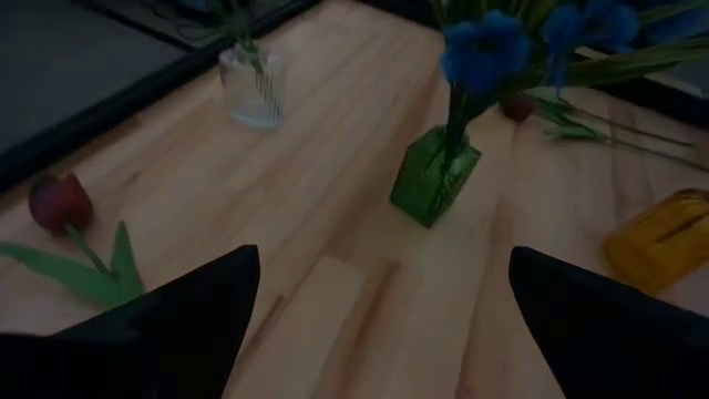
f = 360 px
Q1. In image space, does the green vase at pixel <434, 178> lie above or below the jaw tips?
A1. above

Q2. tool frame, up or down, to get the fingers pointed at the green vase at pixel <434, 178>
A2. down

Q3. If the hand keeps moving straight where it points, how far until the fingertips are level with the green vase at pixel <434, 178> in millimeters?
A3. 209 mm

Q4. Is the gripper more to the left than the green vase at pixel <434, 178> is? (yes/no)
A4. yes

